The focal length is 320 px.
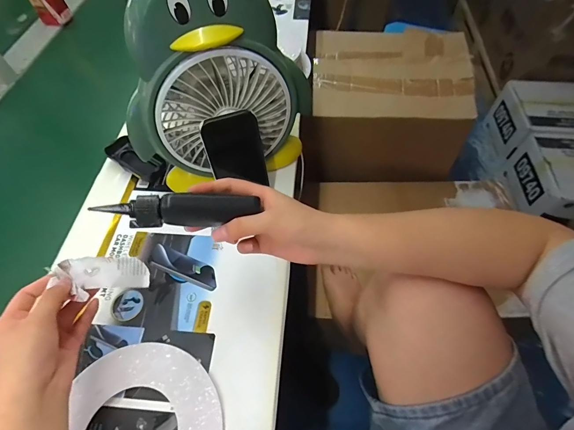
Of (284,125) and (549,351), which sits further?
(284,125)

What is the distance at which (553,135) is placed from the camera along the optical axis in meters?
1.268

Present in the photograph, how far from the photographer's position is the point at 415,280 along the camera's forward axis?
1.100 feet

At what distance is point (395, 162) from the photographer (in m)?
0.944

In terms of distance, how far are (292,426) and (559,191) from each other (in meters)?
1.202

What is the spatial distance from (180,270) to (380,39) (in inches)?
36.52

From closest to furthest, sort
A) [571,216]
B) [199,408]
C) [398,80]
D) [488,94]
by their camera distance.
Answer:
1. [199,408]
2. [398,80]
3. [571,216]
4. [488,94]

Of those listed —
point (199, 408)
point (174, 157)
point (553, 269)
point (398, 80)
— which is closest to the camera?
point (553, 269)

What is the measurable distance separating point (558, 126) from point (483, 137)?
1.055 ft

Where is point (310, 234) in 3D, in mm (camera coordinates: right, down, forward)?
(23, 19, 314)

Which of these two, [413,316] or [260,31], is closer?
[413,316]

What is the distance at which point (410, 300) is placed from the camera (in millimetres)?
337

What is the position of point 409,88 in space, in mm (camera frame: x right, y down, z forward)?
(321, -332, 843)

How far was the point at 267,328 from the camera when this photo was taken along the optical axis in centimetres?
41.3

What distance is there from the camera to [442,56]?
906 mm

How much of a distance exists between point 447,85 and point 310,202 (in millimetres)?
490

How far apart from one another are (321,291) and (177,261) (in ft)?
1.325

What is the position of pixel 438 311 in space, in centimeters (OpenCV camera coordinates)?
(15.4, 9.8, 32.7)

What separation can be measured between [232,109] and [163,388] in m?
0.354

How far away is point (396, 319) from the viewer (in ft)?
1.147

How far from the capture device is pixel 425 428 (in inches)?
13.42

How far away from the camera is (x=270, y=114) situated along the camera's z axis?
465 mm

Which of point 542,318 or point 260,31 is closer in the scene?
point 542,318
